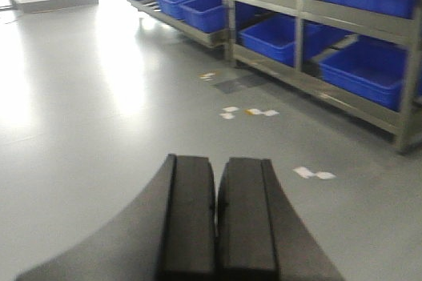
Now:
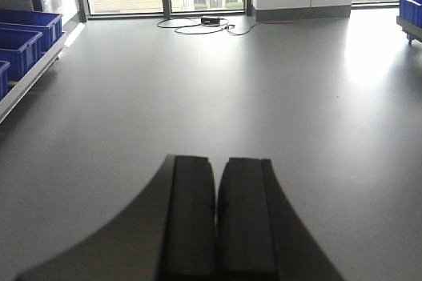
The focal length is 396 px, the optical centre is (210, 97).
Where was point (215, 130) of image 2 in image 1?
[170, 101]
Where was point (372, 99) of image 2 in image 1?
hidden
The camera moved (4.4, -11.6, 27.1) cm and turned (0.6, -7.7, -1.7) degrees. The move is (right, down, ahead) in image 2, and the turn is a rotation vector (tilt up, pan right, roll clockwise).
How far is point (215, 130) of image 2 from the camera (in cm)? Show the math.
In image 1: (170, 101)
Lens distortion: small
Corrected for the turn = (170, 101) rotated by (-0.6, 7.7, 1.7) degrees = (223, 105)
Shift in y = 105 − 130 = -25 px
Pixels from centre = 105 − 97 = 8 px
Depth = (focal length × move down − pixels from centre × move ahead) / shift = (396 × (-11.6) − 8 × 27.1) / (-25) = (-4593.6 − 216.8) / (-25) = -4810.4 / (-25) = 192.4 cm
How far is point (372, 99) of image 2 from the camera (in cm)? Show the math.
In image 1: hidden, so can't triangulate
Estimated depth ≈ 210.0 cm
